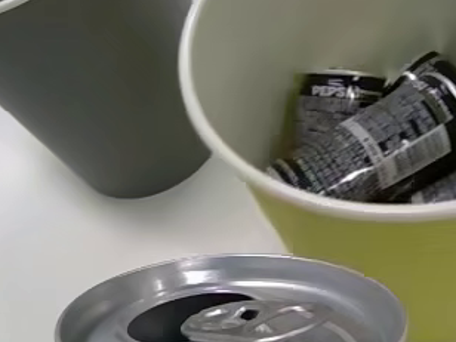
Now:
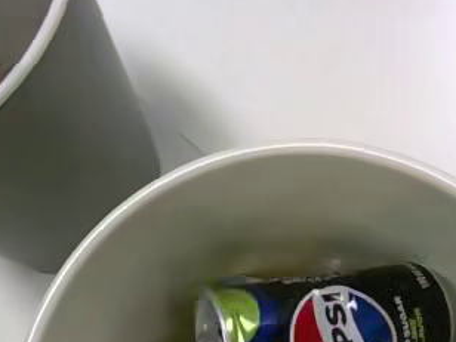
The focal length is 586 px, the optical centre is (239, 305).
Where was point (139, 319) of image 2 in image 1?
[249, 82]
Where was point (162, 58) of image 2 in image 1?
hidden
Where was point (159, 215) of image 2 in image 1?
out of view
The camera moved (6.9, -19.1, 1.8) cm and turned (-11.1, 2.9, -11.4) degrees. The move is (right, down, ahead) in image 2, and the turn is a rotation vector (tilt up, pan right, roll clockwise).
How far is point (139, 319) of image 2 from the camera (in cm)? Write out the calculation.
Same point in image 1: (249, 82)
Lens distortion: small
With the camera's turn undone = (249, 82) rotated by (11.1, -2.9, 11.4) degrees = (279, -55)
Shift in y = -55 - 319 = -374 px
Pixels from centre = -55 - 305 = -360 px
Depth = (focal length × move down - pixels from centre × move ahead) / shift = (586 × (-19.1) - (-360) × 1.8) / (-374) = (-11192.6 - (-648)) / (-374) = -10544.6 / (-374) = 28.2 cm
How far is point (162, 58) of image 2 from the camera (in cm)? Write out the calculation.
Same point in image 1: hidden, so can't triangulate
Depth ≈ 52.1 cm
